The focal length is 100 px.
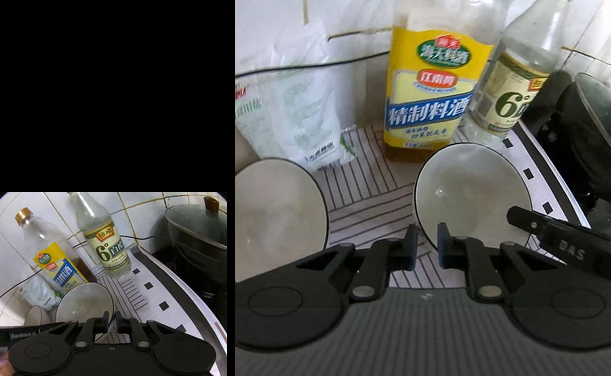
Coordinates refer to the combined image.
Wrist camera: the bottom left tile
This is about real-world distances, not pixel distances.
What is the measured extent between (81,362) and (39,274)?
27.8cm

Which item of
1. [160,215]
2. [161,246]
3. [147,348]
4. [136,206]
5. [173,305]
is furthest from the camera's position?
[161,246]

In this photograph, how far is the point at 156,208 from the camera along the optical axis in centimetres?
23.3

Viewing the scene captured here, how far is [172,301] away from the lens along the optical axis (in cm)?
18.0

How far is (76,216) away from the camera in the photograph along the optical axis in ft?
0.505

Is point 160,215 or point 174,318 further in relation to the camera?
point 160,215

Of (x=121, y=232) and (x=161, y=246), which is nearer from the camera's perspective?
(x=121, y=232)

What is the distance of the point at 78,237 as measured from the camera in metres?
0.237

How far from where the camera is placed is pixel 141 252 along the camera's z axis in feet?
0.939

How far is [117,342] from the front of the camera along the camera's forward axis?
0.178 m

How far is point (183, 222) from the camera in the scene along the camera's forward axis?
0.141 metres

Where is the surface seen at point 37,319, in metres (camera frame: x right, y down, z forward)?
(-0.230, 0.090, 0.256)

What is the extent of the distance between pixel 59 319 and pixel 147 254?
0.888 feet

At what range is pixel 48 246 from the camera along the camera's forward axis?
14.9 cm

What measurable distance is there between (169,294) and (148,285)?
1.96 inches

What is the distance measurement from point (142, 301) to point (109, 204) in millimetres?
244

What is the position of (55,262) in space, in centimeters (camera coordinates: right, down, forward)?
(-10.7, -5.2, 17.5)

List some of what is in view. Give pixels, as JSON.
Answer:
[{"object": "clear bottle", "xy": [107, 248]}]
